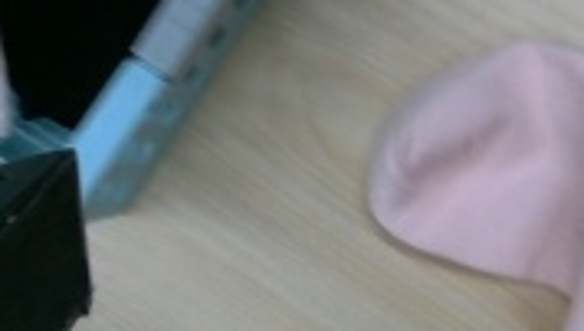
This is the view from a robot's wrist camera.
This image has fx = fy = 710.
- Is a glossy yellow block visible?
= Nope.
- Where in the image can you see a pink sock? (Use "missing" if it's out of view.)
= column 552, row 217
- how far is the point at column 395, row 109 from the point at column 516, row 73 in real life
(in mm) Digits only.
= 43
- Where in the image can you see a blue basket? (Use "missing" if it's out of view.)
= column 191, row 1
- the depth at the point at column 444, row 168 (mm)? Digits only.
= 242
